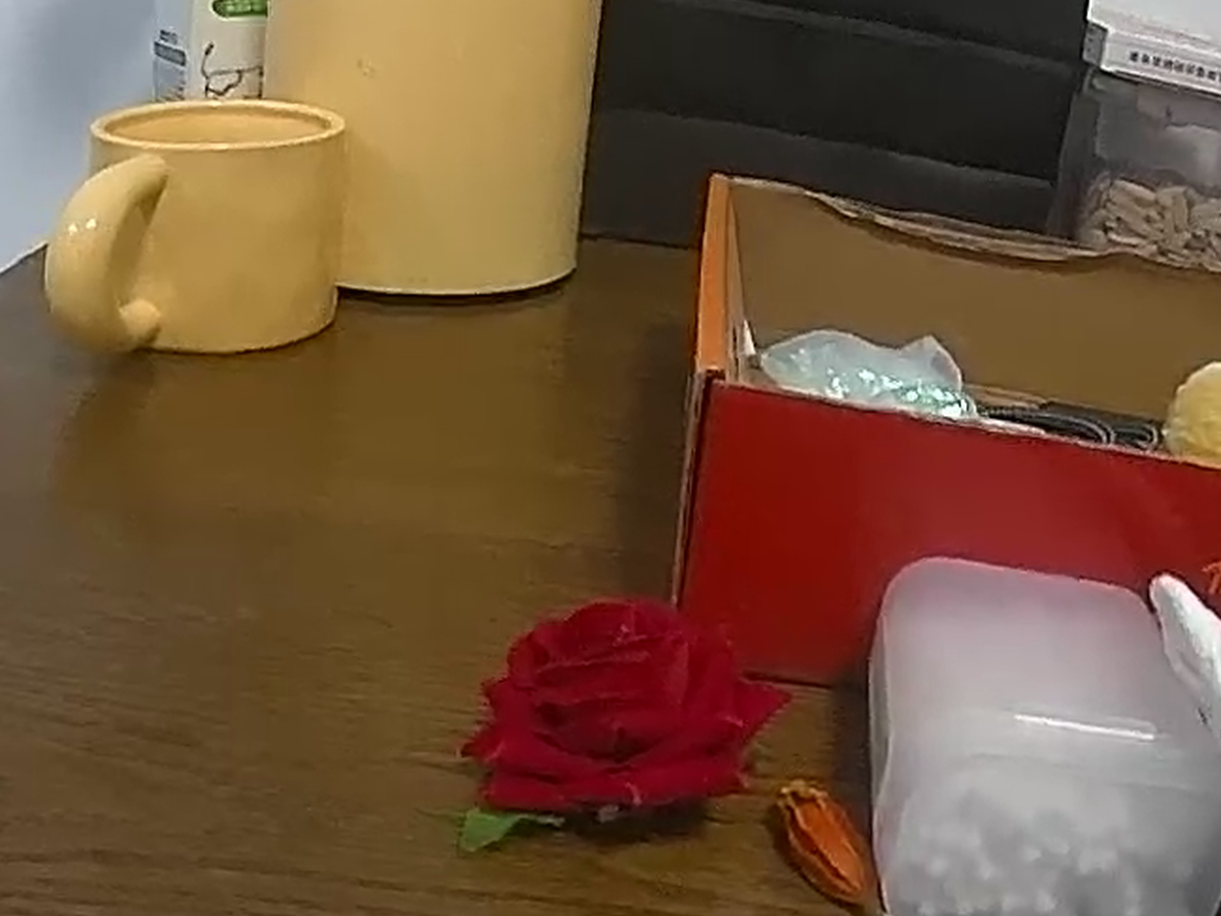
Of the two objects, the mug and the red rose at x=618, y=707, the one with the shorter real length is the red rose.
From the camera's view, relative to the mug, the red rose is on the right.
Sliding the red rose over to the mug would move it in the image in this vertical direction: up.
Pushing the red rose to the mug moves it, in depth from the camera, farther
